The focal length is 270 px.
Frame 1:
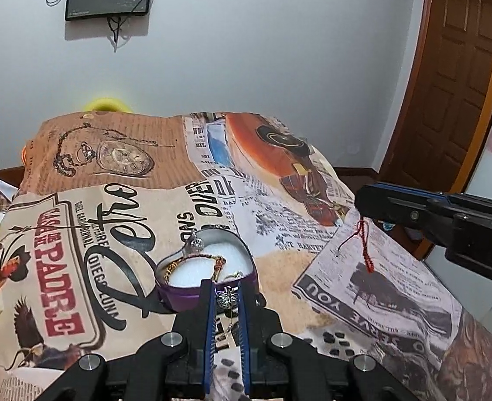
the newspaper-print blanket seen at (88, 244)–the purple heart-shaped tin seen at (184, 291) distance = 140 mm
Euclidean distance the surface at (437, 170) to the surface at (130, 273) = 2018 mm
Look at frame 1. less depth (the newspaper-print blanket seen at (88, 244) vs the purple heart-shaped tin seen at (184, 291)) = The purple heart-shaped tin
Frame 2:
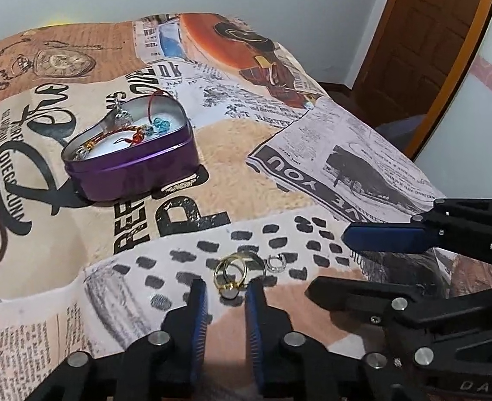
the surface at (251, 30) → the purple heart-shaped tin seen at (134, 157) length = 671 mm
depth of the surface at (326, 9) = 1422 mm
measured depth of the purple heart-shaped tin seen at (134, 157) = 152 mm
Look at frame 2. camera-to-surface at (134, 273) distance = 120 mm
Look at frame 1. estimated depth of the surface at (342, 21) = 1368 mm
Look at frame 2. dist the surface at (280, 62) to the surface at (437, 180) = 923 mm
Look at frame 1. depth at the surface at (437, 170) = 1564 mm
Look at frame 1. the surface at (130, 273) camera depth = 266 mm
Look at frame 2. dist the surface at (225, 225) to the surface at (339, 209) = 87 mm
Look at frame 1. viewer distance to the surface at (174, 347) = 72 mm
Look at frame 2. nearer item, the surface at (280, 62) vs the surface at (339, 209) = The surface at (339, 209)
